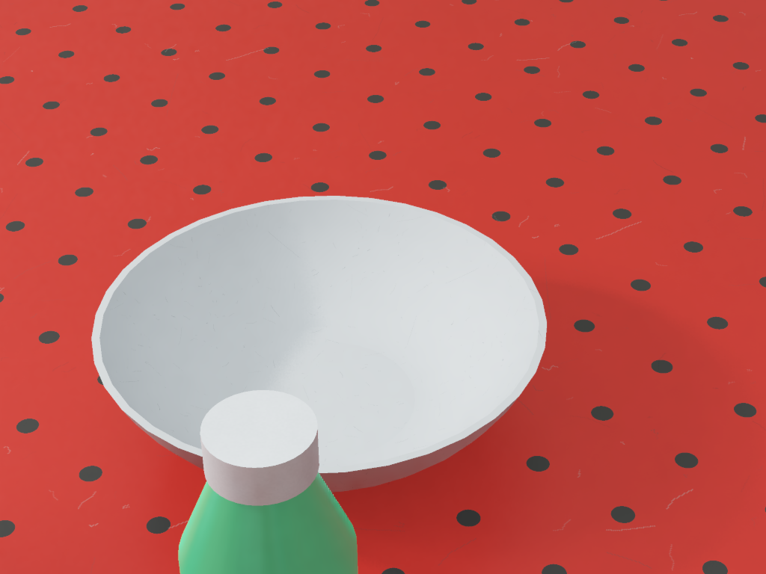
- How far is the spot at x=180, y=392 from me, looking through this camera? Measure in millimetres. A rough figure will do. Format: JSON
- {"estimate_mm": 617}
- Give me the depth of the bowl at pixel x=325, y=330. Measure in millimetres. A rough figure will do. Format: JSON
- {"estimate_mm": 658}
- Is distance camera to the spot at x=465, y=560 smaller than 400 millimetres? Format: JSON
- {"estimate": false}
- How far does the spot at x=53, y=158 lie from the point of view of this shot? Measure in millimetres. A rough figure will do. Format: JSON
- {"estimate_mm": 779}
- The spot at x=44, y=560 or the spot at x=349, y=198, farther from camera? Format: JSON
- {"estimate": "spot at x=349, y=198"}
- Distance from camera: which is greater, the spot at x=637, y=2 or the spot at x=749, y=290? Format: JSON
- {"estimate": "spot at x=637, y=2"}
